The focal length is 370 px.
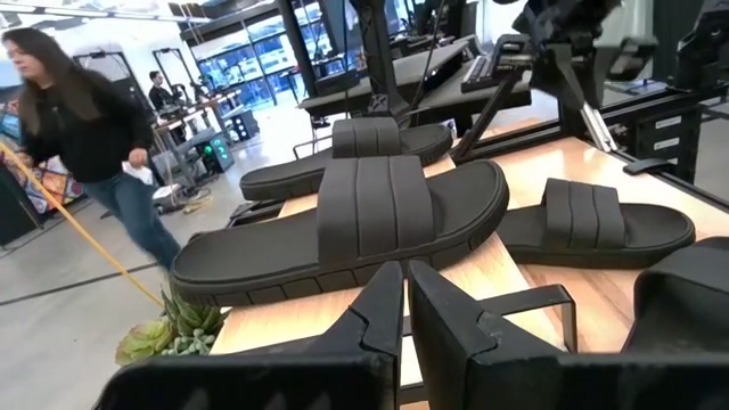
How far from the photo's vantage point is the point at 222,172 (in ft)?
15.454

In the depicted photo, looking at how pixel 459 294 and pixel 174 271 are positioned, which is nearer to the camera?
pixel 459 294

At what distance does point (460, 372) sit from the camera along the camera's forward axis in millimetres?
65

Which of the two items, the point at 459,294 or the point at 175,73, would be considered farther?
the point at 175,73

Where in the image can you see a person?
[79,136]

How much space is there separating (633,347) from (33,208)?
19.466 feet

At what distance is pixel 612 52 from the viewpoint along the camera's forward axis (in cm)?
41.6

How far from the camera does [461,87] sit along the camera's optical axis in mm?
1014

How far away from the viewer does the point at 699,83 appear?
2.238 feet

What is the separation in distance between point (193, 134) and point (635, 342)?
16.770ft

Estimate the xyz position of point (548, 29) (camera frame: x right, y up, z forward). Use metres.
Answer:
(0.217, 0.215, 0.438)

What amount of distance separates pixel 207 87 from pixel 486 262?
17.643ft

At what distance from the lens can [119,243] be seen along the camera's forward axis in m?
3.595

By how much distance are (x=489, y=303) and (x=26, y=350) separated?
324.9 centimetres

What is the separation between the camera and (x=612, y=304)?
35.0 centimetres

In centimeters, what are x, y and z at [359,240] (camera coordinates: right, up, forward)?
(-0.5, -1.9, 22.0)

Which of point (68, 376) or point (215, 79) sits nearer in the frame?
point (68, 376)

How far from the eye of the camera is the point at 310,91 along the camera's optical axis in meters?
1.248
